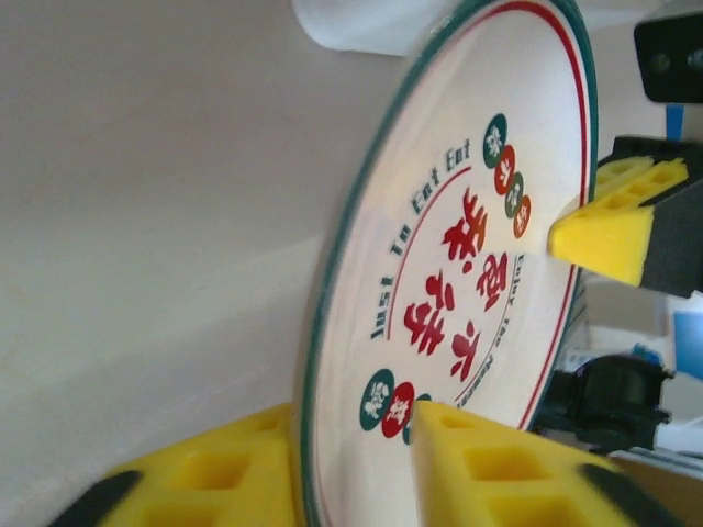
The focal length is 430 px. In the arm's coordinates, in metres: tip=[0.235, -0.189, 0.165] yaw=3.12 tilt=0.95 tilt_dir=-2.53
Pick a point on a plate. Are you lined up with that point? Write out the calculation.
Plate: at (443, 301)
Going straight down, the gripper lands at: (349, 420)
Error right in the picture ≈ 0.046 m
Error up in the picture ≈ 0.024 m
Picture right, in the arm's axes = (cos(yaw), sin(yaw)) = (cos(3.12), sin(3.12)) = (-1.000, 0.022)
Picture up, in the arm's axes = (-sin(yaw), cos(yaw)) = (-0.022, -1.000)
Move = error right * picture right + error up * picture up = 0.046 * (-1.000, 0.022) + 0.024 * (-0.022, -1.000) = (-0.047, -0.023) m
Target = tip + move = (0.235, -0.189) + (-0.047, -0.023) = (0.188, -0.212) m
Distance to move = sqrt((-0.047)^2 + (-0.023)^2) = 0.052 m
Lined up (within 0.02 m)? 0.052 >= 0.02, so no
